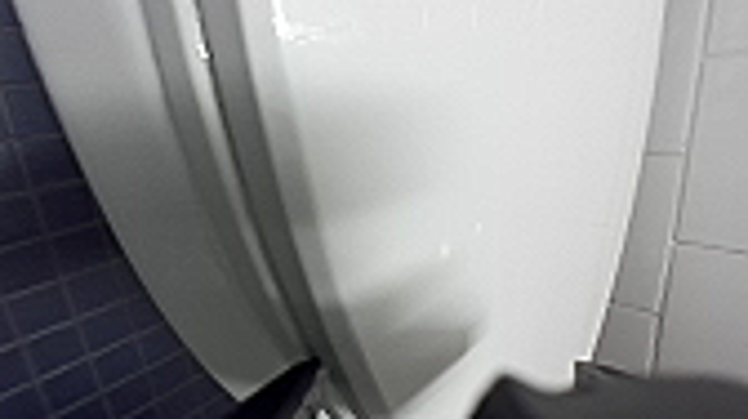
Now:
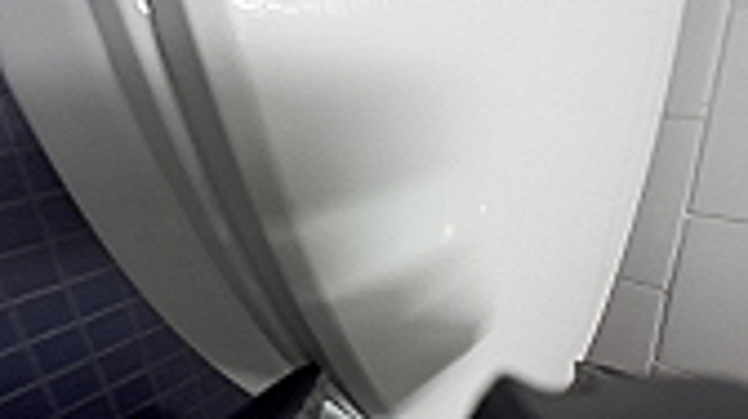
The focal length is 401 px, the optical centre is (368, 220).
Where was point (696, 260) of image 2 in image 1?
[684, 286]
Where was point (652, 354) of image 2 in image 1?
[647, 375]
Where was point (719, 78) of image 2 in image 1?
[695, 118]
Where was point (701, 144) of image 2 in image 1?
[682, 179]
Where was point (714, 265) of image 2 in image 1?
[700, 290]
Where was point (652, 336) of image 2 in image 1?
[646, 358]
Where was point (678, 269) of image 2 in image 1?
[668, 294]
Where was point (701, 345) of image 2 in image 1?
[692, 366]
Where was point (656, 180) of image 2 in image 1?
[643, 211]
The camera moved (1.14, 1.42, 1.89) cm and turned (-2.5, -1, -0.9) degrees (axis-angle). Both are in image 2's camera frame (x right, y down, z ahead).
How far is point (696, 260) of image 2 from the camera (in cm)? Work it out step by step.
Same point in image 1: (684, 286)
Lens distortion: small
Corrected for the turn = (684, 286) rotated by (2.5, 1, 0.9) degrees = (692, 274)
Disparity in y = 274 − 260 = 14 px
Pixels from centre = 274 − 220 = 54 px
Depth = (focal length × move down − pixels from centre × move ahead) ÷ disparity = (401 × 1.42 − 54 × 1.89) ÷ 14 = (569.42 − 102.06) ÷ 14 = 467.36 ÷ 14 = 33.4 cm
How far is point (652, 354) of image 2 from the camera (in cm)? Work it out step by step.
Same point in image 1: (647, 375)
Lens distortion: small
Corrected for the turn = (647, 375) rotated by (2.5, 1, 0.9) degrees = (651, 361)
Disparity in y = 361 − 354 = 7 px, too small to triangulate
Depth ≈ 38.8 cm
